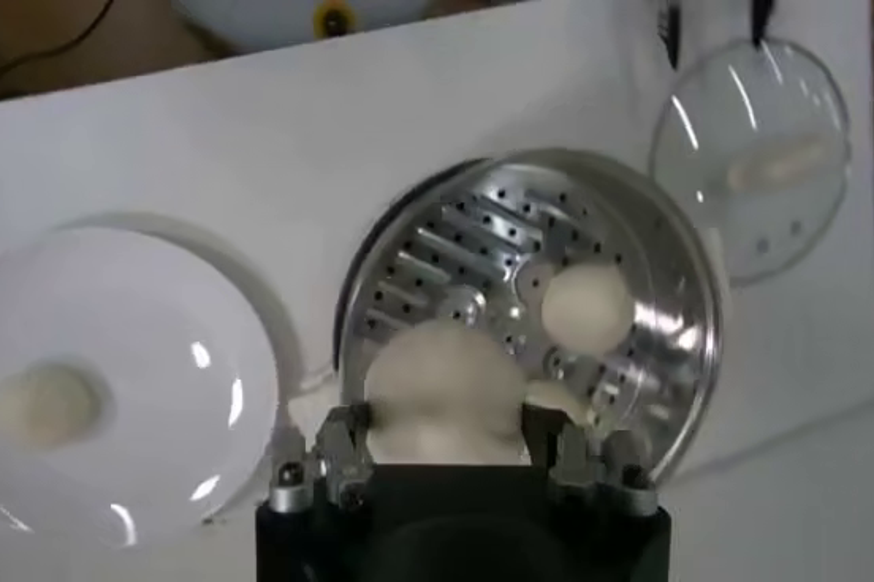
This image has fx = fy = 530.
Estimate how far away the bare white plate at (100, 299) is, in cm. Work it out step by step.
Actual size ≈ 31.0 cm
Edges: (74, 538), (121, 232)
Apparent size = sqrt((121 - 74)^2 + (538 - 232)^2) = 310 px
Depth = focal length * actual size / apparent size = 530 * 31.0 / 310 = 53.0 cm
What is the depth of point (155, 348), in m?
0.515
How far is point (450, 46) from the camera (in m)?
0.547
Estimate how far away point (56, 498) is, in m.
0.512
